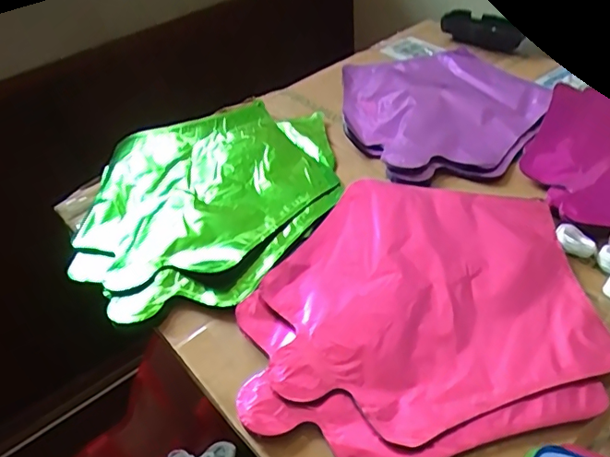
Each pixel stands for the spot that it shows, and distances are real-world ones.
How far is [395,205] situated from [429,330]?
0.433 ft

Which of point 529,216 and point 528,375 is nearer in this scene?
point 528,375

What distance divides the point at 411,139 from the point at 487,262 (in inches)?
6.96

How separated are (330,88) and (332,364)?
40.2 centimetres

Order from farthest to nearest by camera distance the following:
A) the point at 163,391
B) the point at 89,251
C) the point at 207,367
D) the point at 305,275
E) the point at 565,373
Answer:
1. the point at 163,391
2. the point at 89,251
3. the point at 305,275
4. the point at 207,367
5. the point at 565,373

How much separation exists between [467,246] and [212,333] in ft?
0.70

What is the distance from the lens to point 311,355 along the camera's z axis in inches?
13.75

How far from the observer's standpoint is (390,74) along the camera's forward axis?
0.65m

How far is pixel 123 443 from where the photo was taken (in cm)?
72.9

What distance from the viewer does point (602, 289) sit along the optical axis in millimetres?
388

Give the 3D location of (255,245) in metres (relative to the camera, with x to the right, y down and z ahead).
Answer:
(-0.042, 0.014, 0.439)

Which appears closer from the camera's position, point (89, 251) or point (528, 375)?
point (528, 375)

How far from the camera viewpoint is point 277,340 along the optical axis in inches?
14.24

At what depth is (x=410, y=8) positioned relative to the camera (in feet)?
2.93

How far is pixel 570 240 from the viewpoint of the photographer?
41.5cm

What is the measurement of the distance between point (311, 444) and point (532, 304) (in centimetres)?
18.6

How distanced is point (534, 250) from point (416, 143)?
0.17m

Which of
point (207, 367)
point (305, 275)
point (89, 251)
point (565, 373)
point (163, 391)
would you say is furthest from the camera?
point (163, 391)

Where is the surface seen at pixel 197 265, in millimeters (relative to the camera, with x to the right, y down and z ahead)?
(-85, 30, 411)

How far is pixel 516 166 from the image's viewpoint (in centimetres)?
50.3

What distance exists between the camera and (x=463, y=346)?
354 millimetres

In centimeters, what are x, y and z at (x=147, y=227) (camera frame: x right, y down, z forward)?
(-14.5, -0.1, 47.7)

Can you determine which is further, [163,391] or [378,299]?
[163,391]
